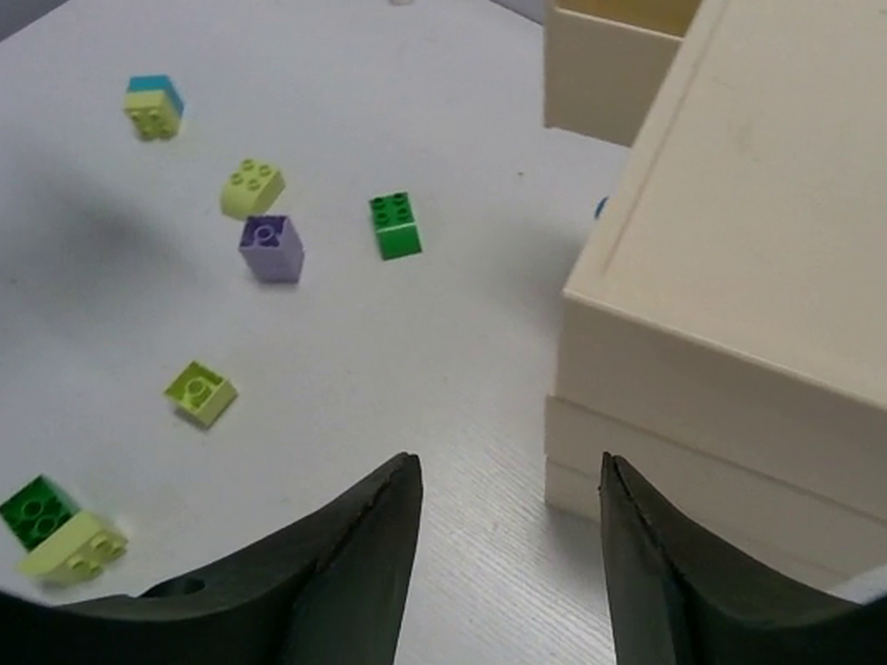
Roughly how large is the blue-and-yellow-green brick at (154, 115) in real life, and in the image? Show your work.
Real span ~ 4.9 cm
Edges: (151, 77), (156, 137)
Apparent span = sqrt((156 - 151)**2 + (137 - 77)**2) = 60 px
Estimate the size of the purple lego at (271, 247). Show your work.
Real span ~ 4.9 cm
Edges: (271, 215), (271, 281)
Apparent span = 281 - 215 = 66 px
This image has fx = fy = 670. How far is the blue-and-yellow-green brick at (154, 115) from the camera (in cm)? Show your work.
Distance = focal length * real span / apparent span = 670 * 4.9 / 60 = 54.7 cm
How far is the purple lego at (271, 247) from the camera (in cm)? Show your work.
Distance = focal length * real span / apparent span = 670 * 4.9 / 66 = 49.7 cm
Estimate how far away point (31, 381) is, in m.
0.473
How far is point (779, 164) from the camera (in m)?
0.249
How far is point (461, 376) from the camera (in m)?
0.477
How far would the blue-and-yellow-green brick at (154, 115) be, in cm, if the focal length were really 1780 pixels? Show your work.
Distance = focal length * real span / apparent span = 1780 * 4.9 / 60 = 145.4 cm
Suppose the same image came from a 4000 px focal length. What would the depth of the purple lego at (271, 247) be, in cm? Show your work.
Distance = focal length * real span / apparent span = 4000 * 4.9 / 66 = 297.0 cm
